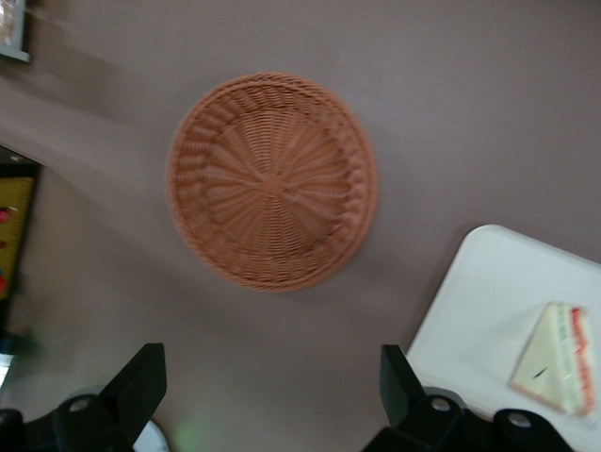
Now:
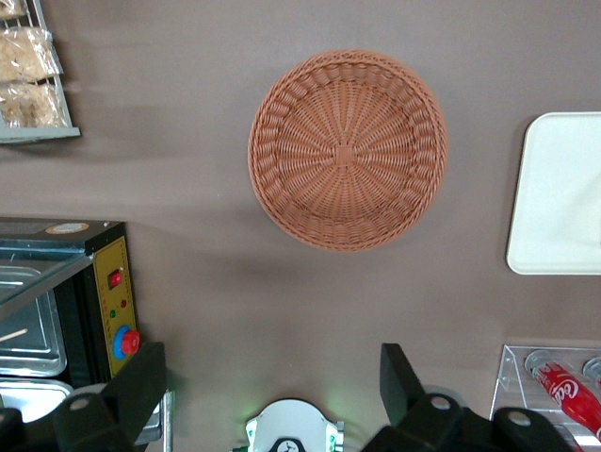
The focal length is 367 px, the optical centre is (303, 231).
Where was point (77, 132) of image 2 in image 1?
[27, 58]
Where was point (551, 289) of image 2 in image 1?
hidden
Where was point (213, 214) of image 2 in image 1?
[128, 192]
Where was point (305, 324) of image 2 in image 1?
[180, 341]
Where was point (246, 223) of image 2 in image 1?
[157, 214]
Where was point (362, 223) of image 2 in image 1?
[267, 261]
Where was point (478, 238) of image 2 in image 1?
[383, 326]
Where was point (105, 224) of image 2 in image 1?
[14, 157]
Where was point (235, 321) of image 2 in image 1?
[113, 309]
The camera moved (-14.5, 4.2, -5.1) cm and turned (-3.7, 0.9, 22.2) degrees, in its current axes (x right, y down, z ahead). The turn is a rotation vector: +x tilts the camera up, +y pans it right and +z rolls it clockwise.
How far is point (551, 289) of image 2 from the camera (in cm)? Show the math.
In image 1: hidden, so can't triangulate
Estimated depth ≈ 64.0 cm
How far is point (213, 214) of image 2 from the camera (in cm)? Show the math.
In image 1: (128, 192)
Lens distortion: small
Without the rotation = (128, 192) rotated by (3.7, -0.9, -22.2) degrees = (114, 239)
Parallax in x = 114 - 213 = -99 px
Pixels from centre = 114 - 303 = -189 px
Depth = (focal length * move right - pixels from centre * move ahead) / parallax = (367 * (-14.5) - (-189) * (-5.1)) / (-99) = (-5321.5 - 963.9) / (-99) = -6285.4 / (-99) = 63.5 cm
